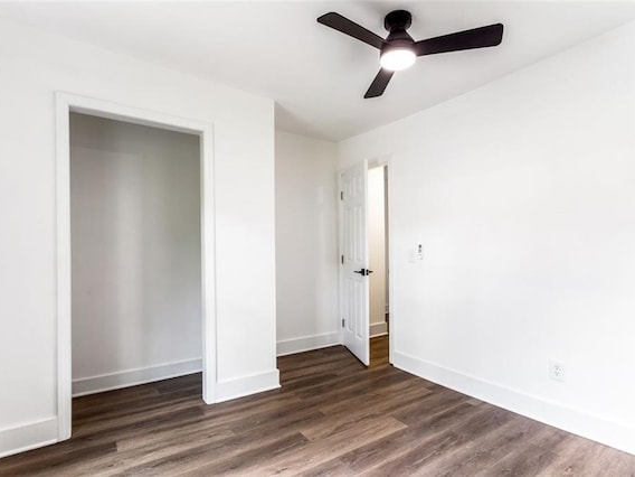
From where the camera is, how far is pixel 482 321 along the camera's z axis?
279 centimetres

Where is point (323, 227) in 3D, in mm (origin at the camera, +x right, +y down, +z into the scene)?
(81, -132, 4364)

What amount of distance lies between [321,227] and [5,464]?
3.23 metres

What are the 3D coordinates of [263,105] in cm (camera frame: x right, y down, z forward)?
(-47, -116, 311)

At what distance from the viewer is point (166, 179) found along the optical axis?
3451mm

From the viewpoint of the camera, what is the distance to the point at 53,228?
2277mm

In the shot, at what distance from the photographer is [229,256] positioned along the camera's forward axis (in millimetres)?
2906

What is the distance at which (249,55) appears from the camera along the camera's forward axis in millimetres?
2424

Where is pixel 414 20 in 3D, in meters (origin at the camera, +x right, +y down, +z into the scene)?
(0.55, -1.24, 2.00)

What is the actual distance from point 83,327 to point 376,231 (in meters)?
3.42

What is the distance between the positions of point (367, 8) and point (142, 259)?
2779 mm

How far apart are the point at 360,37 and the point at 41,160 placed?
6.69ft

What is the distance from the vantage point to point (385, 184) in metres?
5.06

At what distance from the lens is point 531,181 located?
2.49 metres

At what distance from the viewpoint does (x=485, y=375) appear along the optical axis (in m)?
2.75

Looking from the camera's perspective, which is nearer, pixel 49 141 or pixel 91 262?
pixel 49 141

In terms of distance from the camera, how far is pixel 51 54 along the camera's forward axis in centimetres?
228

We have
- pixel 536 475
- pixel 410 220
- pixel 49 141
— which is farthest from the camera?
pixel 410 220

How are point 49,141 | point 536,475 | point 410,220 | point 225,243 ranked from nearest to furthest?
point 536,475 → point 49,141 → point 225,243 → point 410,220

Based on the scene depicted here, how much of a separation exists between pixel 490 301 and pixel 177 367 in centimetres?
290

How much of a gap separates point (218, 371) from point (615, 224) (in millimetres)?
2932

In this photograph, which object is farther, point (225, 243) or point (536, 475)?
point (225, 243)

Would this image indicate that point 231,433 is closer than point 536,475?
No
